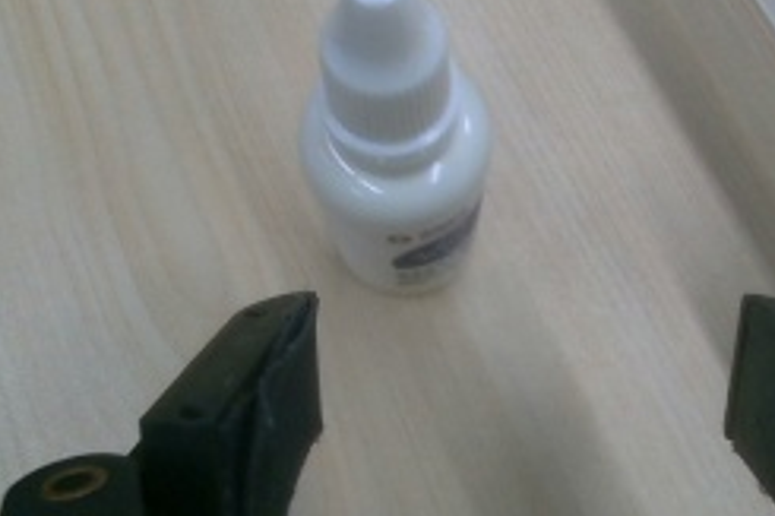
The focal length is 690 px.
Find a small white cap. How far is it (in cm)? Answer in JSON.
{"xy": [384, 33], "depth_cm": 8.6}
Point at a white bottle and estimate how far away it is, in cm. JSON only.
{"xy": [393, 144], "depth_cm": 10.0}
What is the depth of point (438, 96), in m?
0.098
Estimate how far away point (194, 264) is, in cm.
15.1
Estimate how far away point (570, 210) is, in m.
0.158
